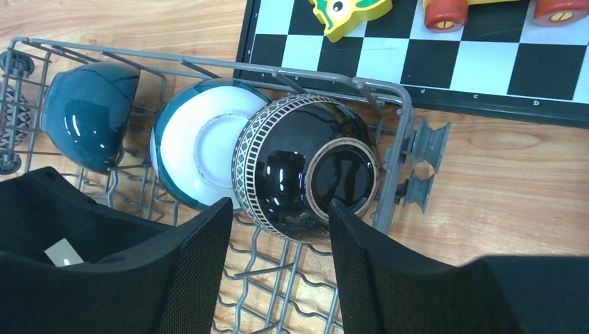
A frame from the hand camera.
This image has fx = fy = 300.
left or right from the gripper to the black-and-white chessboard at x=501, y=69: right
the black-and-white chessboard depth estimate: 20.4cm
